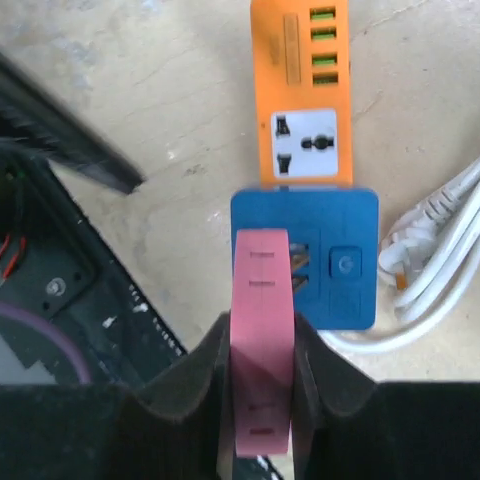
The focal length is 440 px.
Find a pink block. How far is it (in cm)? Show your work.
Pixel: (262, 290)
Opposite edges: (262, 230), (262, 454)
Span in the image = 454 - 230 = 224 px
True span ≈ 6.6 cm
Distance from the camera = focal length × true span / span in the image = 440 × 6.6 / 224 = 13.0 cm
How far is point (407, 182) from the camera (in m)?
0.267
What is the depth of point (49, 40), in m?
0.315
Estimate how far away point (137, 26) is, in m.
0.296
